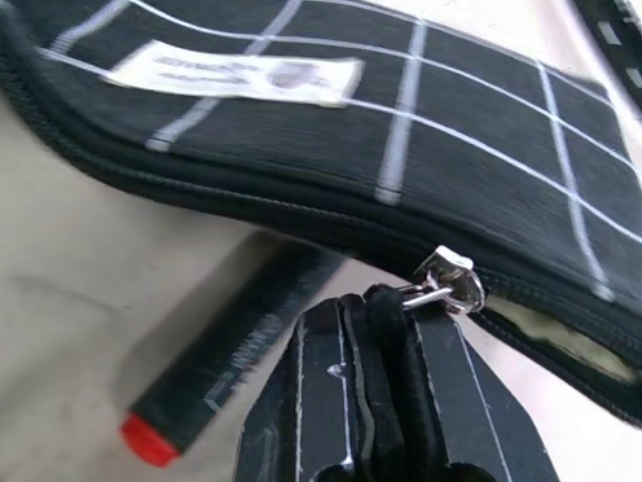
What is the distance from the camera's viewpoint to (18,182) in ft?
0.412

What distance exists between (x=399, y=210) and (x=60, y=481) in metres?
0.100

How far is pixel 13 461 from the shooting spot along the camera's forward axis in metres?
0.111

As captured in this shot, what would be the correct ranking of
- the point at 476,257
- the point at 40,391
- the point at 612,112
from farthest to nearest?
the point at 612,112, the point at 40,391, the point at 476,257

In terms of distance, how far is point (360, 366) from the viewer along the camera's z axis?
0.072 meters

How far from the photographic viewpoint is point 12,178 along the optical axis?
0.410ft

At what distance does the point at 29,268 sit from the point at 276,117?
7.3 centimetres

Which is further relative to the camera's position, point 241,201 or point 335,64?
point 335,64

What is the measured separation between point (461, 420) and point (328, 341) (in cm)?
2.3

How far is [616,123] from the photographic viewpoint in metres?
0.157

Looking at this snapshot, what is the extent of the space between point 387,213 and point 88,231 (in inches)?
3.32

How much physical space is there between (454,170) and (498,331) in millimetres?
32

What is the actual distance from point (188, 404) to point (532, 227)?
3.56 inches

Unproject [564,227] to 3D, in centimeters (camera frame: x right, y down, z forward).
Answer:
(4.7, -0.3, 9.9)

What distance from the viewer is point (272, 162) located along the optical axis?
8.8 centimetres

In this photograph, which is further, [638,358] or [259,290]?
[259,290]

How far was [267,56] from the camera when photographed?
0.397ft

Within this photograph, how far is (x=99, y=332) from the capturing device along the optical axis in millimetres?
127

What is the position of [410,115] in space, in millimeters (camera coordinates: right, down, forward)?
(19, -26, 109)

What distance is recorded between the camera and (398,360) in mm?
74

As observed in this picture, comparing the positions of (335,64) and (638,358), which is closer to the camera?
(638,358)

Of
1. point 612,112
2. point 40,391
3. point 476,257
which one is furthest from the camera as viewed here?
point 612,112

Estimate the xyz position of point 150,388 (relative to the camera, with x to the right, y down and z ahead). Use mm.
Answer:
(-44, 38, 129)
